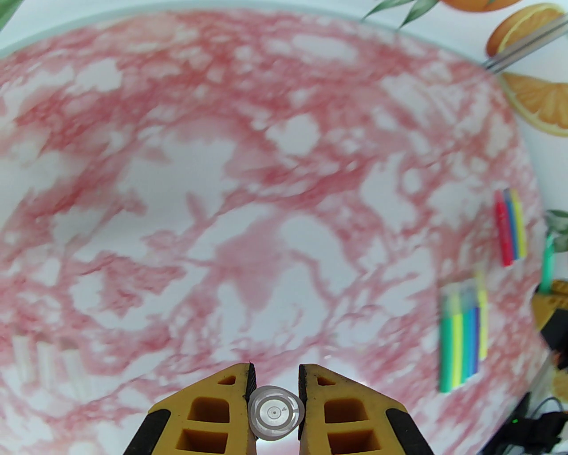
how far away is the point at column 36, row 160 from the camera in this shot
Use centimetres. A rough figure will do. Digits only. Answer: 17
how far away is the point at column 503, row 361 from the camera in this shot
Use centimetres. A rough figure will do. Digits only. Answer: 33
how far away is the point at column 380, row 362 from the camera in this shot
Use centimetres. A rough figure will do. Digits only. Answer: 25
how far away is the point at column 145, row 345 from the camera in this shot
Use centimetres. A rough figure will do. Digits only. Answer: 19
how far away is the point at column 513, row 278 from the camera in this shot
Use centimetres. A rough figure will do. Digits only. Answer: 36
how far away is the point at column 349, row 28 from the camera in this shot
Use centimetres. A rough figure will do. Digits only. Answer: 31
